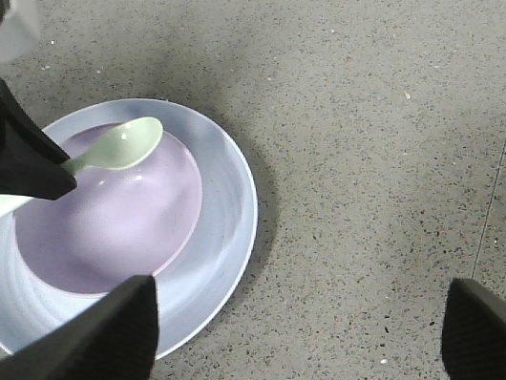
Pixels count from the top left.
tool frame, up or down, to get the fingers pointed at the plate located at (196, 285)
Move the gripper down.

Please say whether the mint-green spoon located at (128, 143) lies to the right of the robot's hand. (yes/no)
No

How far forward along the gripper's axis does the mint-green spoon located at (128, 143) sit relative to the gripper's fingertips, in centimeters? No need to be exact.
Estimated 23 cm.

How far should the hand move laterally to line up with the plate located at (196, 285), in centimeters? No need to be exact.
8 cm to the left.

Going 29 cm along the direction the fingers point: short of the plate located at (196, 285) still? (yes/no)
No

